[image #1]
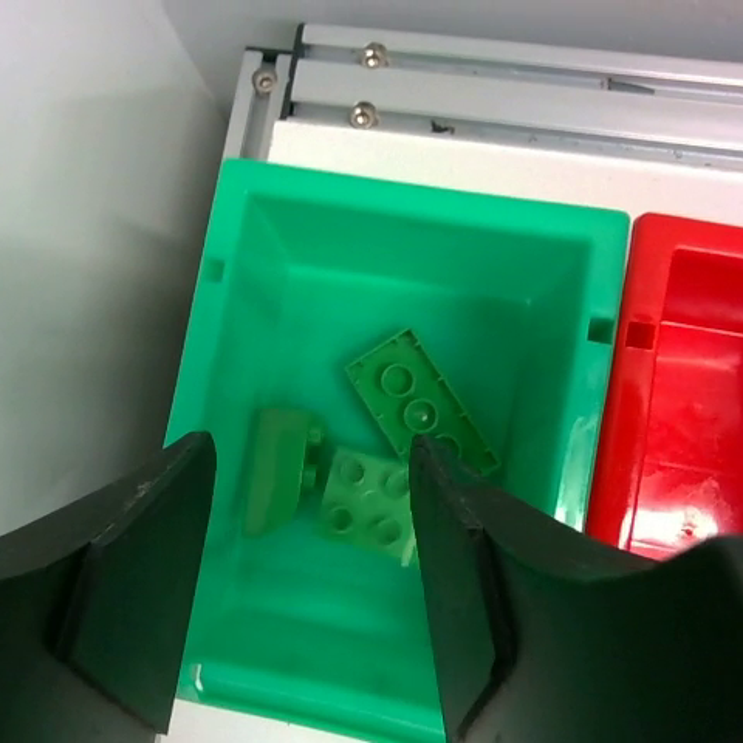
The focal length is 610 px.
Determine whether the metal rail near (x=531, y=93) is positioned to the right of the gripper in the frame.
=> yes
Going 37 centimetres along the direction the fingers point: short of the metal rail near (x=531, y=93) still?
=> no
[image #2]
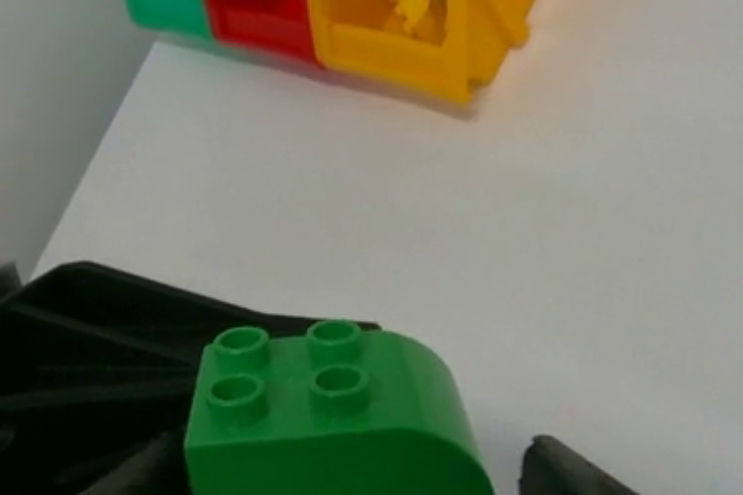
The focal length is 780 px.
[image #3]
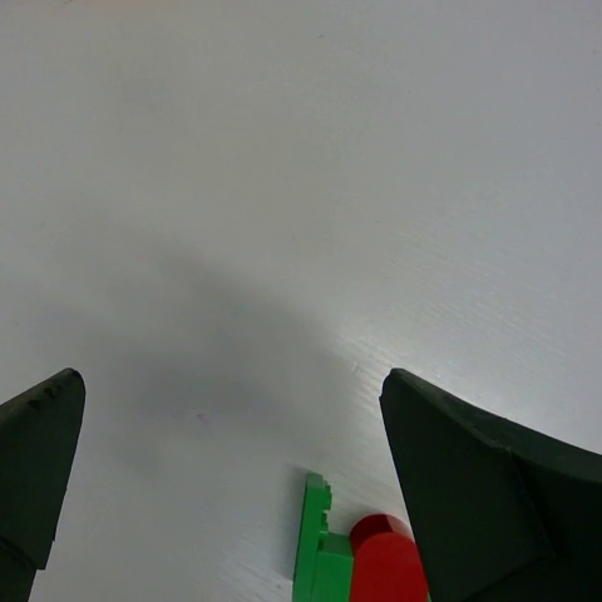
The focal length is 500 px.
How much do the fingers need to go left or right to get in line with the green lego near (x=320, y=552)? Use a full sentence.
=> Centering the tool tip on the green lego near (x=320, y=552) calls for a sideways translation of 4.5 centimetres to the right.
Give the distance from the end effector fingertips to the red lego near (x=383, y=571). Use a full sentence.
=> The gap from the gripper tips to the red lego near (x=383, y=571) is around 17.0 centimetres.
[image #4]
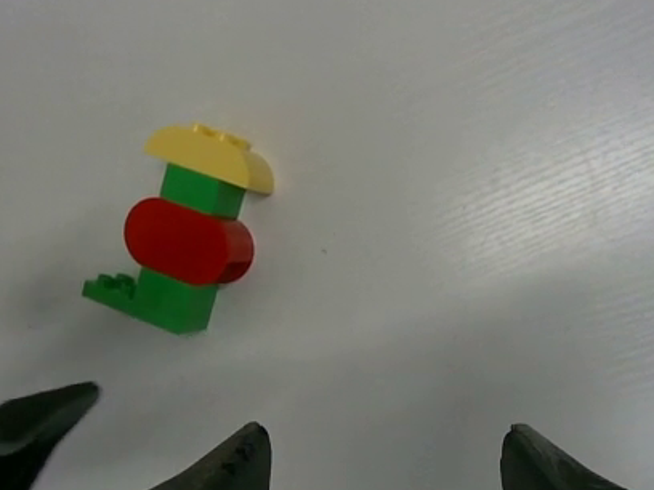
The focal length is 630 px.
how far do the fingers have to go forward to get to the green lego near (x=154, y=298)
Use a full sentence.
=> Moving straight along its axis, the tool tip reaches the level of the green lego near (x=154, y=298) after 15.5 centimetres.
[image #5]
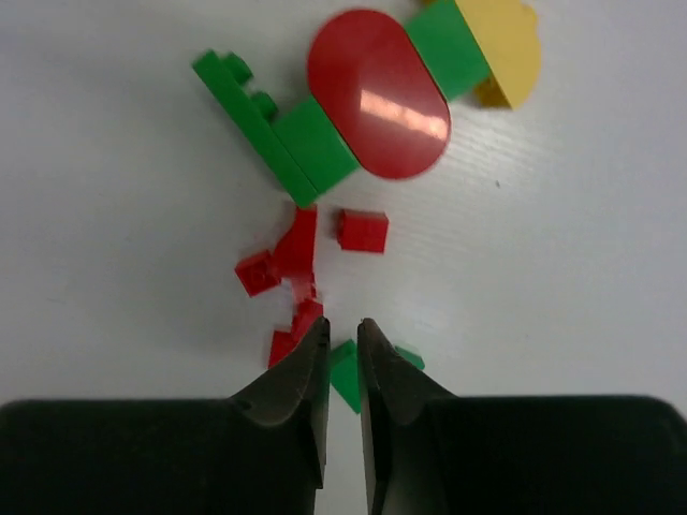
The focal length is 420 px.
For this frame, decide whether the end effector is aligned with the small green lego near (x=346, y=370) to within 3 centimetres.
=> no
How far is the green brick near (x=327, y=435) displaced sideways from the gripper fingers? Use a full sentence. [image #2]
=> Relative to the jaws, the side-to-side position of the green brick near (x=327, y=435) is 0.4 centimetres to the left.
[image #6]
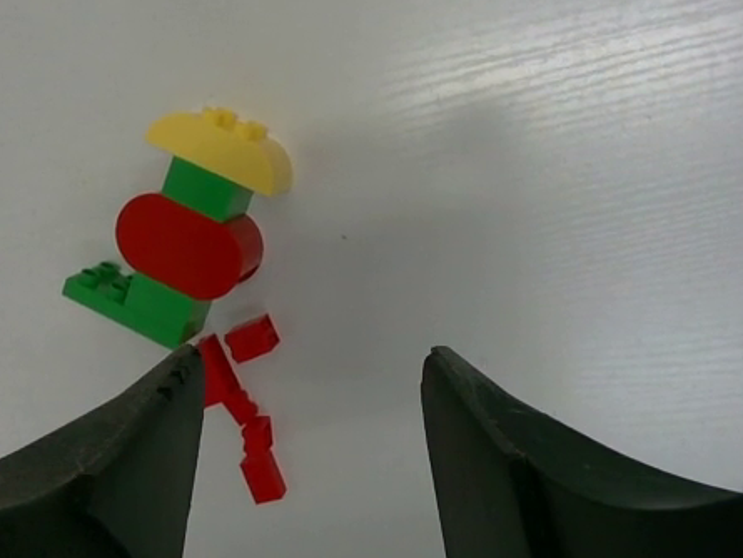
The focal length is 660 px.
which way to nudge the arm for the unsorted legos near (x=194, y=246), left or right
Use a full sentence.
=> Relative to the gripper, the unsorted legos near (x=194, y=246) is on the left.
